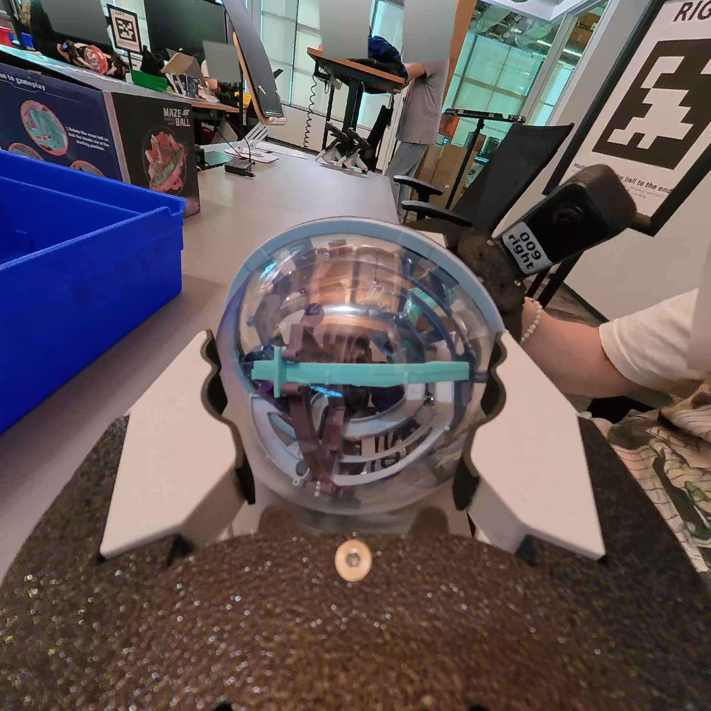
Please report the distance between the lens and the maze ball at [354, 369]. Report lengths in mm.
Its depth is about 117 mm.
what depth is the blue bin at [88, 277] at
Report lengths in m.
Approximately 0.22 m.
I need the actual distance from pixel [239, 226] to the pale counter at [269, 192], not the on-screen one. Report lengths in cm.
It's about 32 cm.
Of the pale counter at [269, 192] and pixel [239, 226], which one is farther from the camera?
My answer is the pale counter at [269, 192].
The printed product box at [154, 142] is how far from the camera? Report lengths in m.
About 0.42 m from the camera.
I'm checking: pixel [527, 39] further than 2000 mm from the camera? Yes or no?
Yes.
